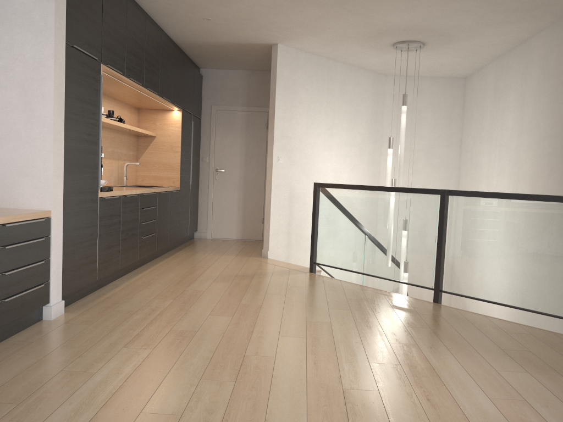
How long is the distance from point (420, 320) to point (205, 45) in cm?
444

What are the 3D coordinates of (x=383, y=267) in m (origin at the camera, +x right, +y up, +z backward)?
(0.99, -0.55, -4.73)

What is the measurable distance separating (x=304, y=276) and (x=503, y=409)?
3.03 meters

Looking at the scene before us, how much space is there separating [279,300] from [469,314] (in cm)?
157

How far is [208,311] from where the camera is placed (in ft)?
12.2

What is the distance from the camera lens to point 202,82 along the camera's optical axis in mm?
7679

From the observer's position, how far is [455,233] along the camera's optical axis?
417 centimetres

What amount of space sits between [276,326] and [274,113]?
3.41m

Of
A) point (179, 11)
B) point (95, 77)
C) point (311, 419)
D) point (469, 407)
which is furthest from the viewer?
point (179, 11)

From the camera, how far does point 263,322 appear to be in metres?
3.48

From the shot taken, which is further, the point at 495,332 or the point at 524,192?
the point at 524,192

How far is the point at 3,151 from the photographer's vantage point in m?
3.27

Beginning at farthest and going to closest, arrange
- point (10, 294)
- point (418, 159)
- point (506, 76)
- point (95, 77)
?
point (418, 159)
point (506, 76)
point (95, 77)
point (10, 294)

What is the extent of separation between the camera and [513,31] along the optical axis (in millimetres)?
5182

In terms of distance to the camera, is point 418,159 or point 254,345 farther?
point 418,159

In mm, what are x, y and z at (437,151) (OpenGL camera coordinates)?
(2446, 933, -7625)

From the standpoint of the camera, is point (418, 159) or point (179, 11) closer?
point (179, 11)

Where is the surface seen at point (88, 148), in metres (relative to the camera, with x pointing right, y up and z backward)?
(-1.50, 0.49, -3.79)

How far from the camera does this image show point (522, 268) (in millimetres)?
3765

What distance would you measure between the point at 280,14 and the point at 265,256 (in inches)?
115

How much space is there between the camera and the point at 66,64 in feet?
11.1

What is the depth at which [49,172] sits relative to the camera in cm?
326

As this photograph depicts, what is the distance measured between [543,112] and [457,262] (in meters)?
2.05
